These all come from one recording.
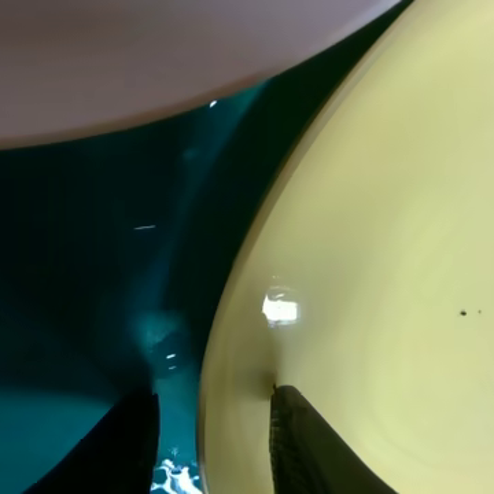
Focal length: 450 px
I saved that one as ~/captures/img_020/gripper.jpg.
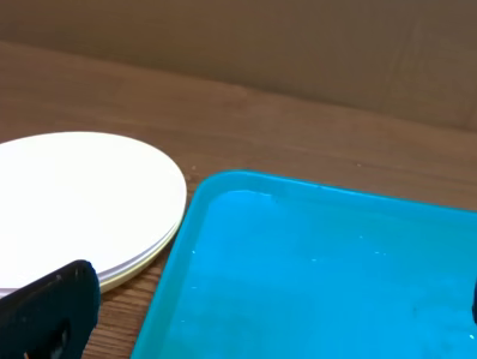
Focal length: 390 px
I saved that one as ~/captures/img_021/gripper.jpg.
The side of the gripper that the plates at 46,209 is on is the left.
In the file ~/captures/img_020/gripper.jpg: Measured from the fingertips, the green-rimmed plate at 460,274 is 6.3 centimetres away.
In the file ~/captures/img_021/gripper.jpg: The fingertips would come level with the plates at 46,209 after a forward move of 18.8 centimetres.
